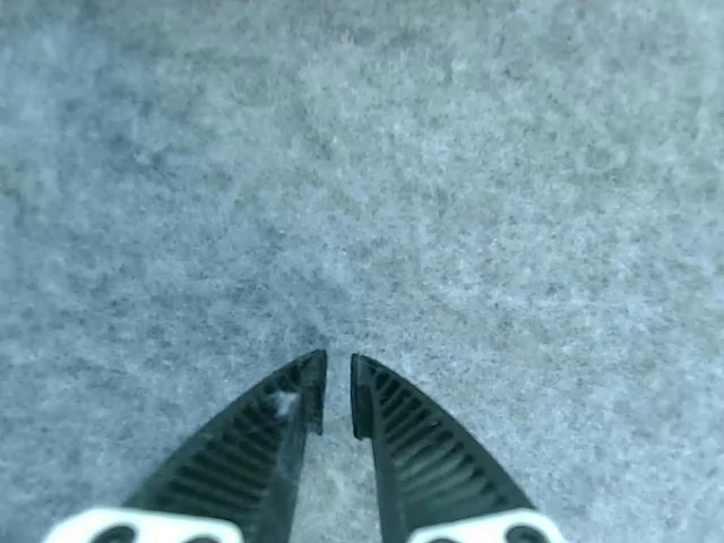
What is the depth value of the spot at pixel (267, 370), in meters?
Approx. 0.131m

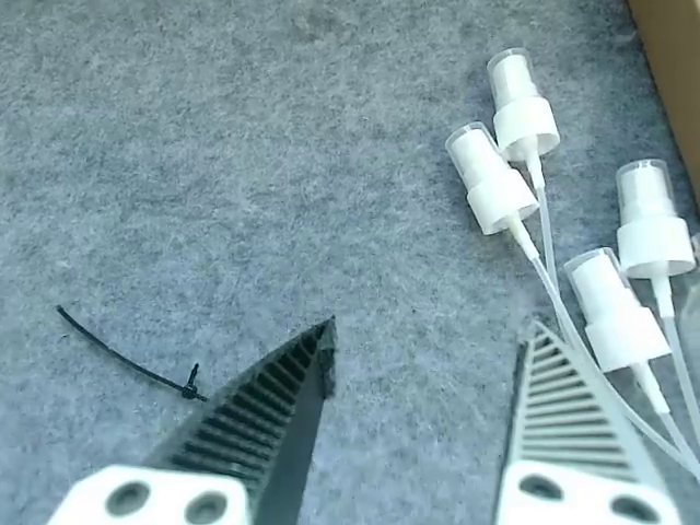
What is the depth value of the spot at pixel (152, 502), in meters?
Approx. 0.073m

